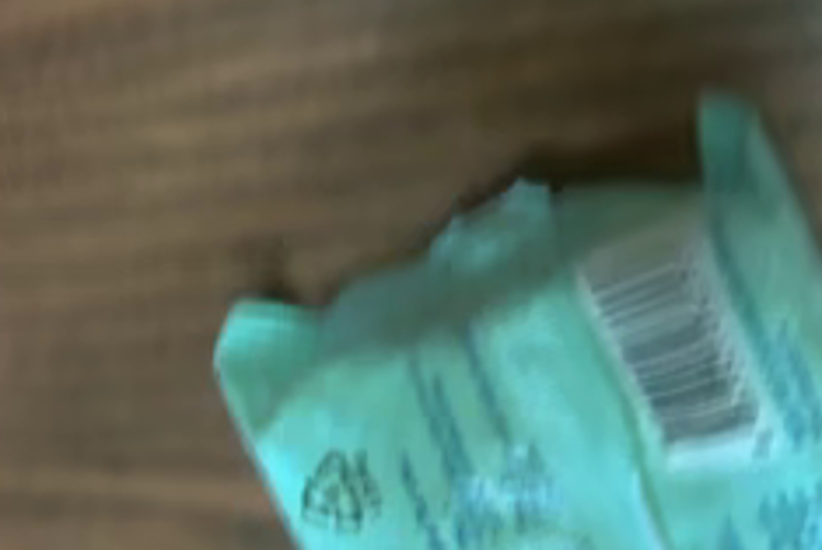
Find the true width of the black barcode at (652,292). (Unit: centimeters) 1.3 centimeters, roughly.
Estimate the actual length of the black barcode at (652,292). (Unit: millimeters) Approximately 25 millimeters.
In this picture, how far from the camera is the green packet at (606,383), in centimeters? About 13.0 centimeters.
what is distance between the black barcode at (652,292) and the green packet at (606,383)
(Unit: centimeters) About 1.2 centimeters apart.
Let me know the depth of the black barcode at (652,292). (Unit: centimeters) The camera is 13.2 centimeters from the black barcode at (652,292).
